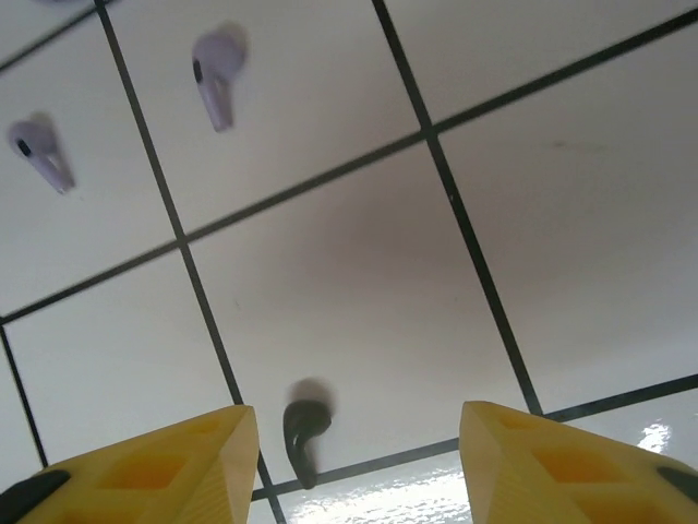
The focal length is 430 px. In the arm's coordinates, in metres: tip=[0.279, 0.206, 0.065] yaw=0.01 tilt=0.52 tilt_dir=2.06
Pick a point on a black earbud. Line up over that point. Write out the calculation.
Black earbud: pixel (305, 430)
Spot straight below the gripper: (399, 365)
Gap right in the image ≈ -0.032 m
Gap up in the image ≈ -0.022 m
Image right, in the arm's axes = (cos(yaw), sin(yaw)) = (cos(0.01), sin(0.01)) = (1.000, 0.010)
Image up, in the arm's axes = (-sin(yaw), cos(yaw)) = (-0.010, 1.000)
Move = gap right · image right + gap up · image up = -0.032 · (1.000, 0.010) + (-0.022) · (-0.010, 1.000) = (-0.032, -0.022) m
Goal = tip + move = (0.279, 0.206) + (-0.032, -0.022) = (0.247, 0.184) m
Length of the move = √((-0.032)² + (-0.022)²) = 0.039 m
Lined up before the move (within 0.02 m)? 0.039 ≥ 0.02, so no
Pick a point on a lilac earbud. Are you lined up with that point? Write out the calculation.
Lilac earbud: pixel (214, 73)
Spot straight below the gripper: (399, 365)
Gap right in the image ≈ -0.061 m
Gap up in the image ≈ 0.104 m
Image right, in the arm's axes = (cos(yaw), sin(yaw)) = (cos(0.01), sin(0.01)) = (1.000, 0.010)
Image up, in the arm's axes = (-sin(yaw), cos(yaw)) = (-0.010, 1.000)
Move = gap right · image right + gap up · image up = -0.061 · (1.000, 0.010) + 0.104 · (-0.010, 1.000) = (-0.062, 0.103) m
Goal = tip + move = (0.279, 0.206) + (-0.062, 0.103) = (0.217, 0.309) m
Length of the move = √((-0.062)² + 0.103²) = 0.120 m
Lined up (within 0.02 m)? 0.120 ≥ 0.02, so no
